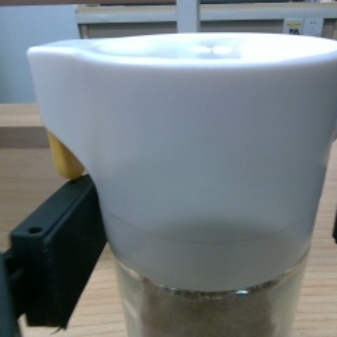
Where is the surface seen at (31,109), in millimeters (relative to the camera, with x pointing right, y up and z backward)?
(-198, 87, -461)

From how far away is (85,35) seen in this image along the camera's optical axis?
1383 millimetres

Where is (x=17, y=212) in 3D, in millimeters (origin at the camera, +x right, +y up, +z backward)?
(-106, -31, -224)

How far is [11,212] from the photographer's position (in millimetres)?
225

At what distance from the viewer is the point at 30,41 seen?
1410 mm

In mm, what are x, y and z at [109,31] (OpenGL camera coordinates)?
(-259, 602, -1363)

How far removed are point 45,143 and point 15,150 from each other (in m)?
0.029

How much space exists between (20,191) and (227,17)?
48.74 inches

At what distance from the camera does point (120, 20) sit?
132.3 cm

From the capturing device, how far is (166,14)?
1287mm

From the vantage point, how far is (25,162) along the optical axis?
299 mm

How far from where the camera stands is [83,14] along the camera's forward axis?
134.1 centimetres

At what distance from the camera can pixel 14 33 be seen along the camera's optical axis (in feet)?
4.587

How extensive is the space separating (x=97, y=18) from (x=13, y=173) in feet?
4.099

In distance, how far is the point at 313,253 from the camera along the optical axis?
16.6cm
